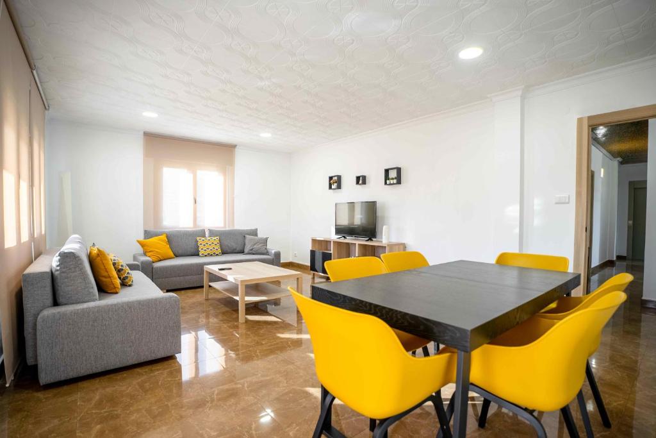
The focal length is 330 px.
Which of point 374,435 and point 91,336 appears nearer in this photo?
point 374,435

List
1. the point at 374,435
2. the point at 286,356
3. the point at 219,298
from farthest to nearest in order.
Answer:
the point at 219,298, the point at 286,356, the point at 374,435

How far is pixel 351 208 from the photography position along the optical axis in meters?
5.65

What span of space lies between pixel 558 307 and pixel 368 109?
3.12 m

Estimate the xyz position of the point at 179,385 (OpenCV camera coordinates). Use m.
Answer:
(-0.98, 1.09, 2.17)

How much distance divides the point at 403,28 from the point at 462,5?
1.35 ft

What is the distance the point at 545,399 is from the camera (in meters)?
1.15

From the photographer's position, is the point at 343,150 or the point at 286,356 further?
the point at 343,150

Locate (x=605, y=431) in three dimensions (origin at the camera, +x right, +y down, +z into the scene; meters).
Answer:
(1.43, 1.10, 1.71)

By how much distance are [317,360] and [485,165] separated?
3629mm

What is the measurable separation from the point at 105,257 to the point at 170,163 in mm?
3440

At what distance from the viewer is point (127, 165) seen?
542cm

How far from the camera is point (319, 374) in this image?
4.29 ft

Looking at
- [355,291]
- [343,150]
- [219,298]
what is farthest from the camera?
[343,150]

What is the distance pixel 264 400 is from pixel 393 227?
3.59 metres

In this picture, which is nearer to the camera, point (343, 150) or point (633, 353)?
point (633, 353)

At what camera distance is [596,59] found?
9.68ft

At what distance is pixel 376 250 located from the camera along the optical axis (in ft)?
16.9

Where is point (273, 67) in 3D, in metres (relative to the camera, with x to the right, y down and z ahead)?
(-0.51, -1.40, 3.07)

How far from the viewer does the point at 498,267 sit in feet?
7.68

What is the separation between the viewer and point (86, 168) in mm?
5105

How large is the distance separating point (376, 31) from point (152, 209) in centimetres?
476

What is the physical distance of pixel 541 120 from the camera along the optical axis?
11.9 ft
